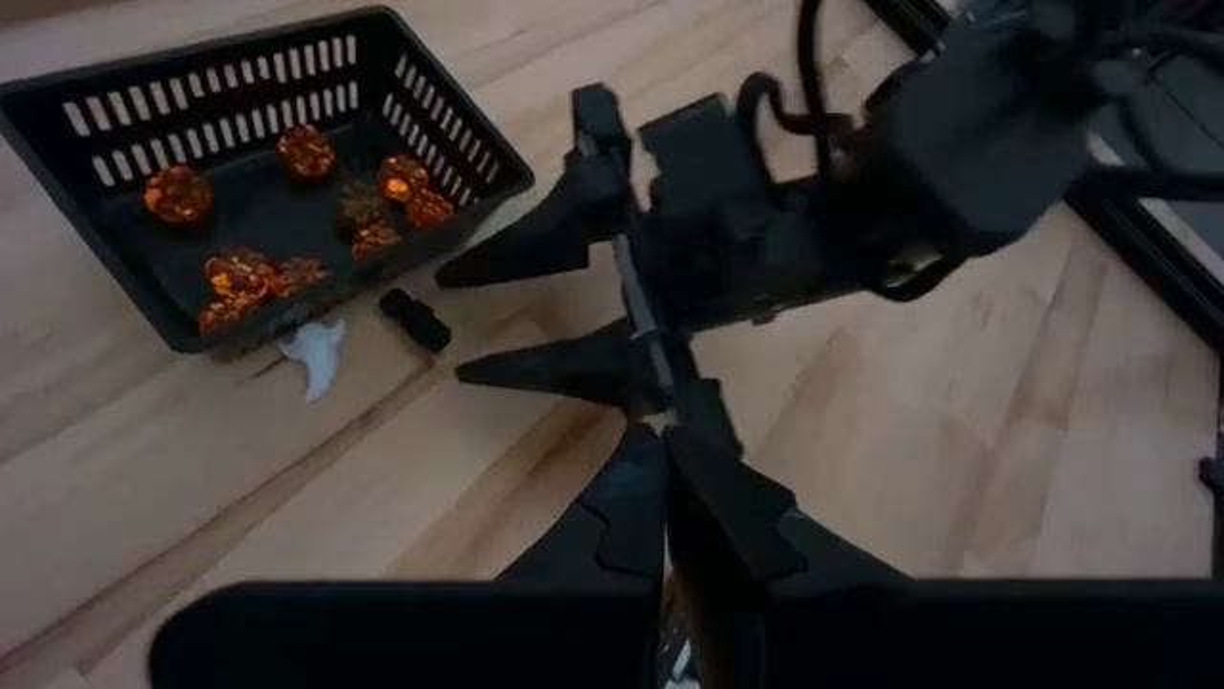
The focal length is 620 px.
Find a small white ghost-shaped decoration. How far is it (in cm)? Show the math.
Pixel: (312, 347)
Opposite edges: (306, 326), (333, 377)
Span in the image = sqrt((333 - 306)**2 + (377 - 326)**2) = 58 px
Real span ~ 2.5 cm
Depth = focal length * real span / span in the image = 620 * 2.5 / 58 = 26.7 cm
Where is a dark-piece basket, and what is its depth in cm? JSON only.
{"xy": [197, 104], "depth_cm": 24.7}
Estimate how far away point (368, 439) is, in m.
0.255
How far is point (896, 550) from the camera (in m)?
0.343
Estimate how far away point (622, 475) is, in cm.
8.2
